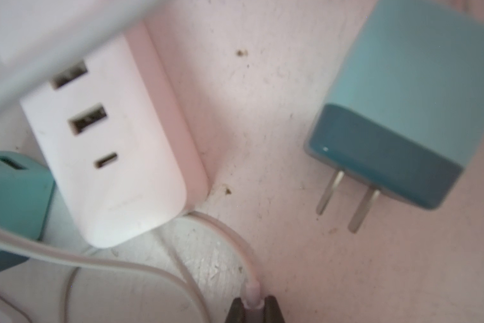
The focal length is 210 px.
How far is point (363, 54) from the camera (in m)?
0.057
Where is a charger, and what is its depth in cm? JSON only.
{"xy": [429, 69], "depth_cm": 5.6}
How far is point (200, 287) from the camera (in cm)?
10.1
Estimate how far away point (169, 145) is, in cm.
7.3
